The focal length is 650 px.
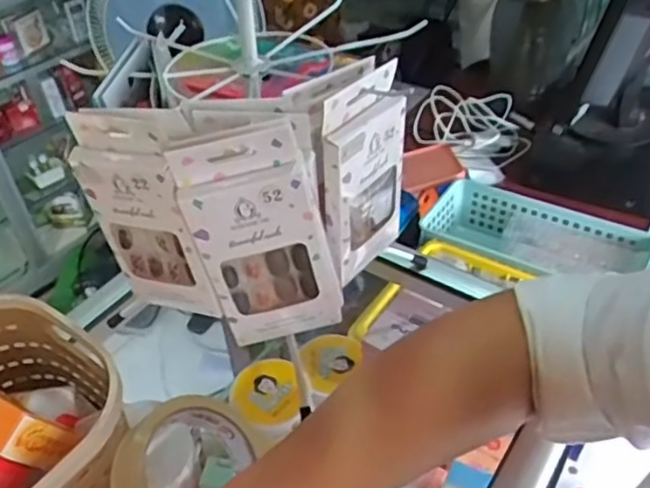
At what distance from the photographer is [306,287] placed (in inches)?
15.67

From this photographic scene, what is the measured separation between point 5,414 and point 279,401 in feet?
1.05

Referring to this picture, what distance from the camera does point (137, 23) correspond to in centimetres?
159.7

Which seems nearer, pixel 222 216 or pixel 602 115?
pixel 222 216

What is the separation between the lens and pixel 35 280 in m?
2.00

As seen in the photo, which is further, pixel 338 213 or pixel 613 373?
pixel 338 213

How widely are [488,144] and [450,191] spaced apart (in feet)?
0.76

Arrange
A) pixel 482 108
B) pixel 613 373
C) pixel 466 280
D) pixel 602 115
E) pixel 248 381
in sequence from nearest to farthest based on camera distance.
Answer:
pixel 613 373
pixel 466 280
pixel 248 381
pixel 602 115
pixel 482 108

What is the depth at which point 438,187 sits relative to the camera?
0.98 meters

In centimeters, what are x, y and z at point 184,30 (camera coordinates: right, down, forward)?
(-32.4, -49.3, 149.8)

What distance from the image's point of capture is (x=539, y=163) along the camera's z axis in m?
1.02

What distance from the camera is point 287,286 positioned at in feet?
1.30

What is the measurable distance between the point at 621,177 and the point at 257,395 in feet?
2.16

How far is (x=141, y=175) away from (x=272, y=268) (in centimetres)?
9.2

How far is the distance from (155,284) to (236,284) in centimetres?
7.0

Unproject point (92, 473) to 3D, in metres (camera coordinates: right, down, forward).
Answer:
(-0.134, 0.132, 0.374)

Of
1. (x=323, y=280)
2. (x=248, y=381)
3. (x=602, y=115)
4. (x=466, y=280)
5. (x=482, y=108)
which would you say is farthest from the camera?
(x=482, y=108)

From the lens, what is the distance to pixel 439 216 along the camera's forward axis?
0.92m

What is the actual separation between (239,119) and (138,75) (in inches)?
3.58

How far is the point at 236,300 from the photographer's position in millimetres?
396

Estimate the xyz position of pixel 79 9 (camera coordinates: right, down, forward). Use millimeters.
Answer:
(-647, -619, 1713)

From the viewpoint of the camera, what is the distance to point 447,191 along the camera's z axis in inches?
36.37

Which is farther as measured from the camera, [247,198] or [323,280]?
[323,280]
